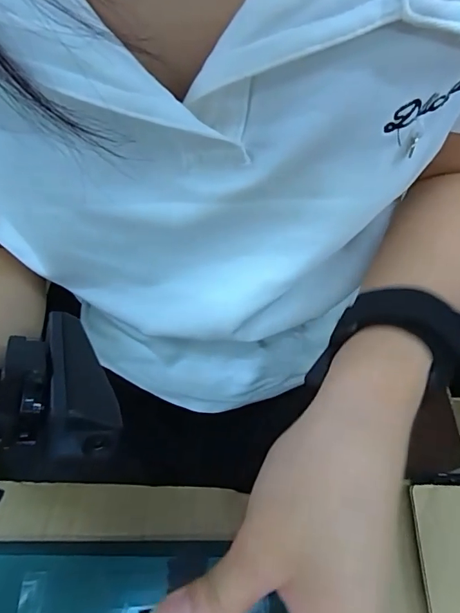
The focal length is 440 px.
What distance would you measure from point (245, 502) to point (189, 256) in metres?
0.137

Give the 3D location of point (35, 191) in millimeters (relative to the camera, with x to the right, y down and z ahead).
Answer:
(-77, -45, 173)

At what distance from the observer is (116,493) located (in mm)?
232

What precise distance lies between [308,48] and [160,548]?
0.223 m

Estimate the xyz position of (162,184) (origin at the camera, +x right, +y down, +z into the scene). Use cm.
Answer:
(-2.5, -4.5, 16.2)

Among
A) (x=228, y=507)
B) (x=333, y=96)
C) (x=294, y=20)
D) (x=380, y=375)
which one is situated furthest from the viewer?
(x=228, y=507)

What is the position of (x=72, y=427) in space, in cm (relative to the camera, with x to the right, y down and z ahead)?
(-5.7, 4.4, 15.9)

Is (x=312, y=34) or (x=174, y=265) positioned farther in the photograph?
(x=174, y=265)

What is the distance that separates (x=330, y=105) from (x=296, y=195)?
0.037 m

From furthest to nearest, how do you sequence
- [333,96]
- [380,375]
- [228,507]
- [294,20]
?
[228,507] → [380,375] → [333,96] → [294,20]

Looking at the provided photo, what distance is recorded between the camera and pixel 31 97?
0.129m

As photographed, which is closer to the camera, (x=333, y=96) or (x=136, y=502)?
(x=333, y=96)

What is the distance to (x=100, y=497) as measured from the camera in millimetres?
228

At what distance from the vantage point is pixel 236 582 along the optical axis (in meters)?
0.143

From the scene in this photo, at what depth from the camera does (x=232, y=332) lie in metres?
0.241

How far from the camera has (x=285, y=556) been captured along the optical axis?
0.440 feet

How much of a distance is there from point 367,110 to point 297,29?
40 mm

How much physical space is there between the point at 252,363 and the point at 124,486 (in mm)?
111

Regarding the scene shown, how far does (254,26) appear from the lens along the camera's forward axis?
0.122 metres

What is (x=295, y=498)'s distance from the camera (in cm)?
13.9

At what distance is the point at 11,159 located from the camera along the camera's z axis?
0.161 meters

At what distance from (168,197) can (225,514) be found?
0.169 metres

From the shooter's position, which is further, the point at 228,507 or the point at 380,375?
the point at 228,507
